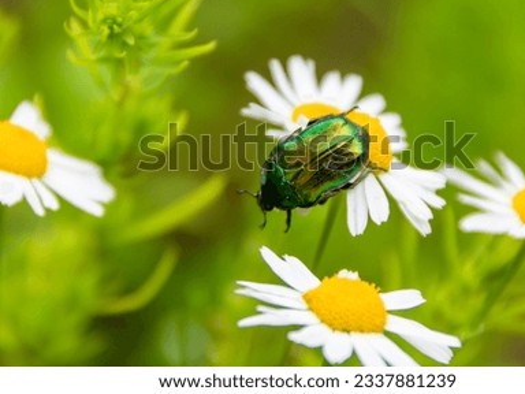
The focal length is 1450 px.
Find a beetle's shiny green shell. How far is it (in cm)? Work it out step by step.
Location: (313, 163)
Edges: (259, 200), (365, 130)
Size in the image = sqrt((365 - 259)^2 + (200 - 130)^2) = 127 px
True size ≈ 1.6 cm
Depth = focal length * true size / size in the image = 1450 * 1.6 / 127 = 18.3 cm
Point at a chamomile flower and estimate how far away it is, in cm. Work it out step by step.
Location: (343, 315)
Edges: (239, 282), (458, 345)
Size in the image = sqrt((458 - 239)^2 + (345 - 282)^2) = 228 px
True size ≈ 2.6 cm
Depth = focal length * true size / size in the image = 1450 * 2.6 / 228 = 16.5 cm
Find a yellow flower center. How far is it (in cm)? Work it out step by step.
Location: (360, 119)
Edges: (305, 103), (391, 152)
Size in the image = sqrt((391 - 305)^2 + (152 - 103)^2) = 99 px
True size ≈ 1.3 cm
Depth = focal length * true size / size in the image = 1450 * 1.3 / 99 = 19.0 cm
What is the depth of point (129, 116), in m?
0.190
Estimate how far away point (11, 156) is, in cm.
17.8
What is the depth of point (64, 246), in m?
0.207
